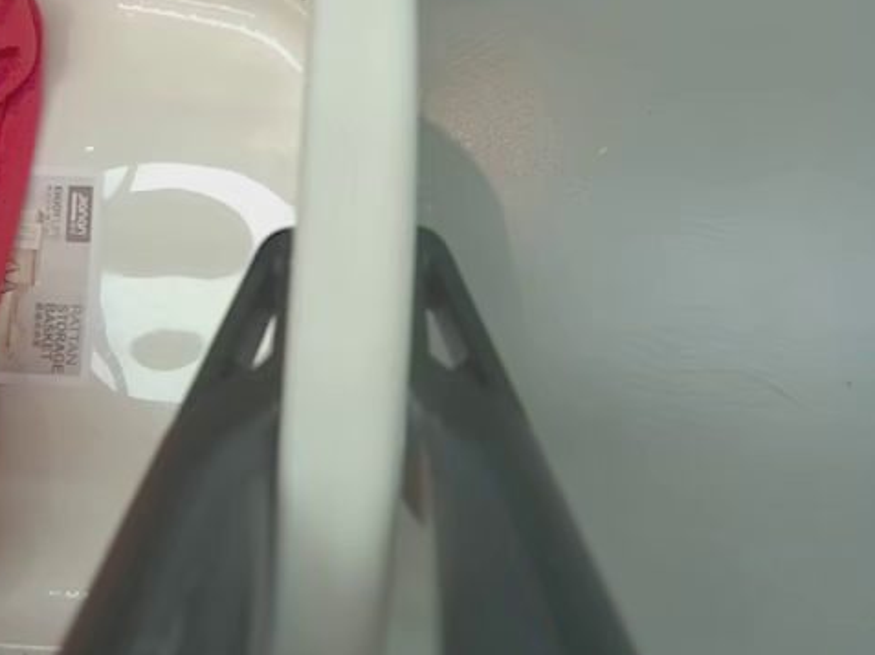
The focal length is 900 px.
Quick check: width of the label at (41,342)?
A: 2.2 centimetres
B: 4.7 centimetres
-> A: 2.2 centimetres
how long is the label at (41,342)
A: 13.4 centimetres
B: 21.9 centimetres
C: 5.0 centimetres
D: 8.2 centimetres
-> C: 5.0 centimetres
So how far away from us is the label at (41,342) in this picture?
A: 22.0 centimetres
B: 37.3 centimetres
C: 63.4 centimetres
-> A: 22.0 centimetres
